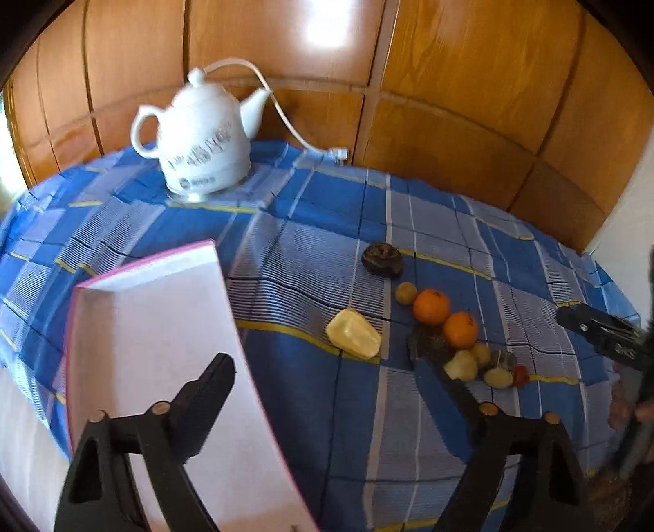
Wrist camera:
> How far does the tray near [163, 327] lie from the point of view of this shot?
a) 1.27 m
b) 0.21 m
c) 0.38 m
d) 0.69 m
b) 0.21 m
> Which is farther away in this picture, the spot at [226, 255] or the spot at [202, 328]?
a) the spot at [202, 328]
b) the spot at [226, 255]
b) the spot at [226, 255]
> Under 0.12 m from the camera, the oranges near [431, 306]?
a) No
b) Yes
a) No
